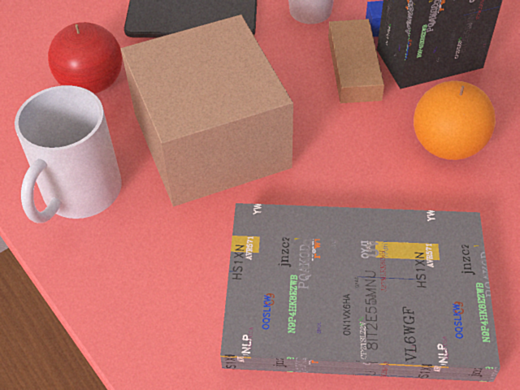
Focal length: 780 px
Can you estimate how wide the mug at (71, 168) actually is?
~7.4 centimeters

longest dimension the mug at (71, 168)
~12.1 centimeters

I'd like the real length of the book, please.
~21.4 centimeters

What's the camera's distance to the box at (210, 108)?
~67.8 centimeters

